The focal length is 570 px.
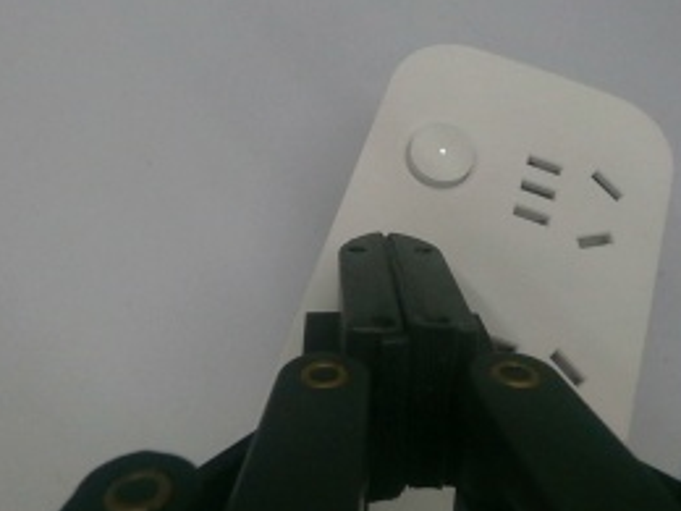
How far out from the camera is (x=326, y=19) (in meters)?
0.170

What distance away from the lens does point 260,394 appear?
5.25 inches

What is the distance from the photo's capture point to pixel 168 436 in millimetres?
129

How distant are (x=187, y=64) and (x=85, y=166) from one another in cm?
4.1

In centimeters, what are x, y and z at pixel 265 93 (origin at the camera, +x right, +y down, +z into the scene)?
(-2.1, -4.6, 16.0)

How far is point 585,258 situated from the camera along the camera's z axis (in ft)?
0.385

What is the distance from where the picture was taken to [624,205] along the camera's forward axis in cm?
12.3

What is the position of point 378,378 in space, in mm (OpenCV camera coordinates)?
(5, 15, 71)

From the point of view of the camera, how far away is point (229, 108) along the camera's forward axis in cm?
15.7

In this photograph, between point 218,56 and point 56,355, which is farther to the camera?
point 218,56

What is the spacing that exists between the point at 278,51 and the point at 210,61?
0.066ft

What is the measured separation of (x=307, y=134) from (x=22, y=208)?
3.03 inches

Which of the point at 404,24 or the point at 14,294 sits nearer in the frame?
the point at 14,294

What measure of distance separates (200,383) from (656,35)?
173 millimetres

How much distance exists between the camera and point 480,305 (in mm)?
112

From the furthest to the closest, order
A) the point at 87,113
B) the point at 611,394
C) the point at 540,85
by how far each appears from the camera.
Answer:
1. the point at 87,113
2. the point at 540,85
3. the point at 611,394

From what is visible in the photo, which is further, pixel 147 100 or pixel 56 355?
pixel 147 100

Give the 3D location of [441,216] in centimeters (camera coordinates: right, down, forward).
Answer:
(2.0, -0.8, 11.7)

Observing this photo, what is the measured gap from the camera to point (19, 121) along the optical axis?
5.88 inches

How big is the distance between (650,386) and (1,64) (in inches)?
7.61

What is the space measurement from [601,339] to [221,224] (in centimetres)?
9.2

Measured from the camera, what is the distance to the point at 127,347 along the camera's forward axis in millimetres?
134

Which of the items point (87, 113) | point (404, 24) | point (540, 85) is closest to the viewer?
point (540, 85)
